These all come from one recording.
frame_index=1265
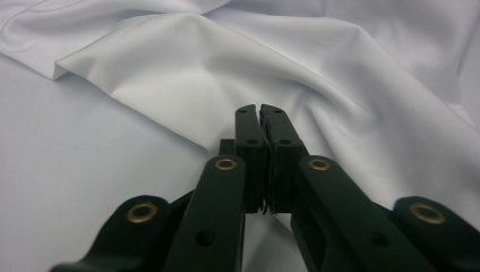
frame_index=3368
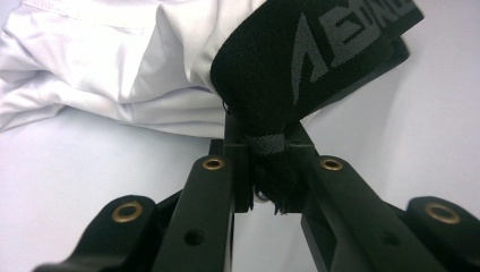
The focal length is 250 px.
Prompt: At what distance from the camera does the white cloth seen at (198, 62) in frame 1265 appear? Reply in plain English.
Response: Depth: 12.3 cm.

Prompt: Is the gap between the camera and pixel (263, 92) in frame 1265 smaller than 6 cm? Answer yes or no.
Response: no

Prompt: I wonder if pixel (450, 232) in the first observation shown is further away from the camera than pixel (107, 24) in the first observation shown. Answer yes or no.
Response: no

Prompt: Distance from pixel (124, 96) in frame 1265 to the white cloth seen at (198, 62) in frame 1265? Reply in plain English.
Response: Just about 3.9 cm.

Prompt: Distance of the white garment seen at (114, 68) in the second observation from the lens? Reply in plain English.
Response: About 12.9 cm from the camera.

